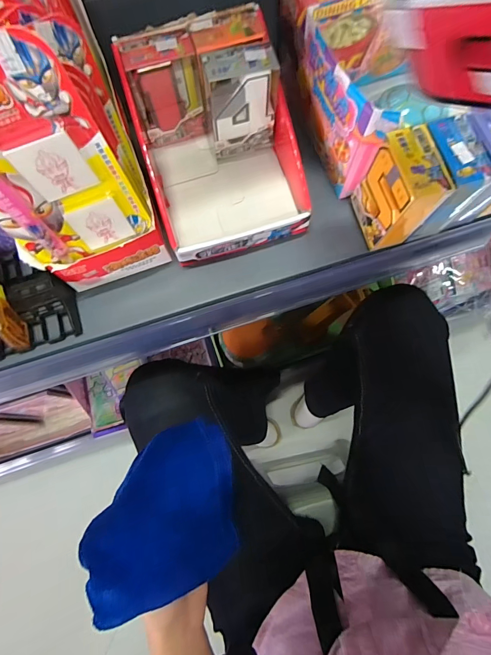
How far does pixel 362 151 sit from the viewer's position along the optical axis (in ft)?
1.156

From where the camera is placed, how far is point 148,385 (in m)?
0.528

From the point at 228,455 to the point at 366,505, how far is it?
0.711 feet

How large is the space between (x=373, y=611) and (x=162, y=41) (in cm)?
63.7

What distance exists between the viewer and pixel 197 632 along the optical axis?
338mm

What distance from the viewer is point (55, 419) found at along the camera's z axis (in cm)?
84.6

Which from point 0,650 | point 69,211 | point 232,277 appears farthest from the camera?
point 0,650

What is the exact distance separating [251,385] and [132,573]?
0.471 metres

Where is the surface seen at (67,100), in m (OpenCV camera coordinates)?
(-0.120, -0.153, 0.235)

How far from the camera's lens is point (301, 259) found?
1.584 feet

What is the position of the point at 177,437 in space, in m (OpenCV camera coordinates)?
(-0.087, 0.141, 0.447)

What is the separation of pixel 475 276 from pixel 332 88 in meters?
0.647

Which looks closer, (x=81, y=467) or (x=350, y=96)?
(x=350, y=96)

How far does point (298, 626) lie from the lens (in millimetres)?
403

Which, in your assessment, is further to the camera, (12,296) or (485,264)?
(485,264)

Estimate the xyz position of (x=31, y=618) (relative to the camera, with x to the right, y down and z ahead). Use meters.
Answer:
(-1.019, 1.385, 1.654)

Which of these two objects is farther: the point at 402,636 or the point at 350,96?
the point at 350,96

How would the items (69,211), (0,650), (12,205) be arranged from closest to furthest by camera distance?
(12,205), (69,211), (0,650)

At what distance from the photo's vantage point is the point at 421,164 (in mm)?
312

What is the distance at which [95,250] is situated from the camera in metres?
0.353

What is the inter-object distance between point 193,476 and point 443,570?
0.332 metres

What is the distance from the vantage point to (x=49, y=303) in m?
0.404

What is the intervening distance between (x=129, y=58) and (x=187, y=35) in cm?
6.5
